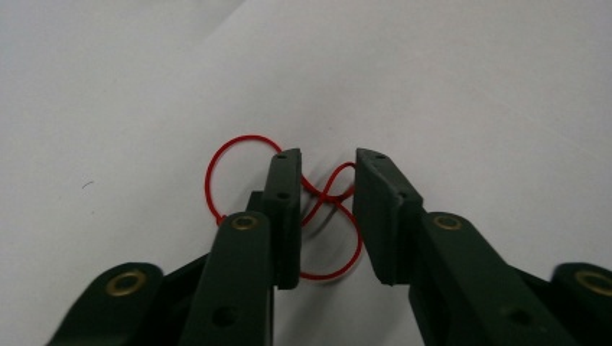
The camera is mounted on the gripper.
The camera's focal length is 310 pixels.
**Question:** Could you estimate how far the point at 566,214 is from the camera? Use a full sentence.
**Answer:** The point at 566,214 sits 10.7 cm from the camera.

**Question:** Compute the depth of the point at 127,193 in camera coordinates. Use a full sentence.
**Answer:** The estimated depth of the point at 127,193 from the camera is 11.6 cm.

**Question:** What's the depth to the point at 136,224? Use a full sentence.
**Answer:** Looking through the camera, the point at 136,224 is about 11.2 cm away.

**Question:** From the point at 566,214, how far is the point at 352,61? Use a full sentence.
**Answer:** The actual distance between the point at 566,214 and the point at 352,61 is close to 9.6 cm.

**Question:** Quick one: depth of the point at 130,201? Use a full sentence.
**Answer:** The camera's distance to the point at 130,201 comes out to 11.5 cm.

**Question:** Please compute the straight-line distance between the point at 136,224 and the point at 142,137. Use a full sentence.
**Answer:** The point at 142,137 lies at a distance from the point at 136,224 of about 3.4 cm.

**Question:** dist the point at 130,201 to the point at 559,55? Use a full sentence.
**Answer:** From the point at 130,201 to the point at 559,55 it is 17.8 cm.

